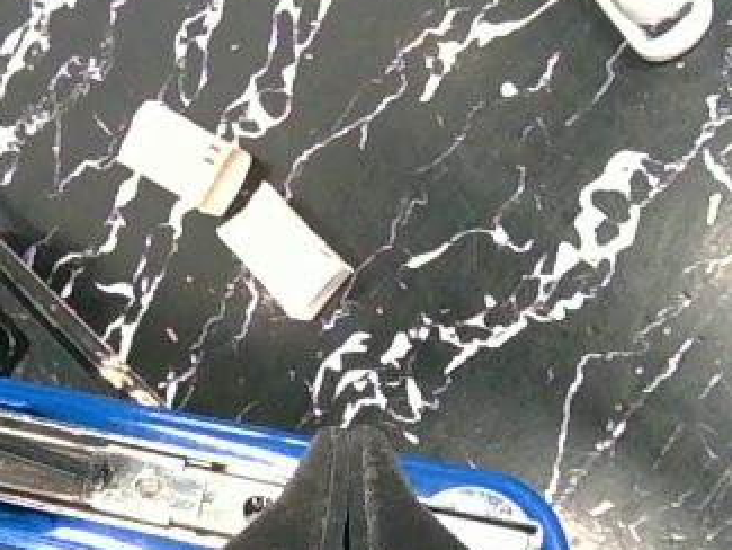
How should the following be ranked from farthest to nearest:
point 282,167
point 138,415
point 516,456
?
point 282,167 > point 516,456 > point 138,415

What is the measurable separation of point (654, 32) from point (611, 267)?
85mm

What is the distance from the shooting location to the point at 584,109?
34.0 cm

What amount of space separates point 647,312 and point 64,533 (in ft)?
0.733

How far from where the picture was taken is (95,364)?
0.419 metres

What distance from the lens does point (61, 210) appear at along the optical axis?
0.437m

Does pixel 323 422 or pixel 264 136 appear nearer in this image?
pixel 323 422

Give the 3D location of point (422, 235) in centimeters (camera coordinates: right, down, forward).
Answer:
(2.3, -1.6, 35.9)

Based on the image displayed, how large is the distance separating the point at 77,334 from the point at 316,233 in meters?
0.136

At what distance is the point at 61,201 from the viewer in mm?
437

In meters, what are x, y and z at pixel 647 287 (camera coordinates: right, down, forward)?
(0.102, 0.005, 0.321)

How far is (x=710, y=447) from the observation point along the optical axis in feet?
1.000

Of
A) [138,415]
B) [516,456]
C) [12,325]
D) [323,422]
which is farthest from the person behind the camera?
[12,325]

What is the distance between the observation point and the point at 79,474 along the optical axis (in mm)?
172

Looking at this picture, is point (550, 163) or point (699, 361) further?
point (550, 163)

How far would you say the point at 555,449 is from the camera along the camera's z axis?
32.6cm

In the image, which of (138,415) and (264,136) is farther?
(264,136)

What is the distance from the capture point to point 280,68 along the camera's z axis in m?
0.397

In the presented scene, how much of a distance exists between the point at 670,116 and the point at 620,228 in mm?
44

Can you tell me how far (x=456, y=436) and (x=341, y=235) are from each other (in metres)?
0.096

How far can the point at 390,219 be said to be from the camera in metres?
0.365

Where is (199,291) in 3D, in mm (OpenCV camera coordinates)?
(-75, 8, 398)
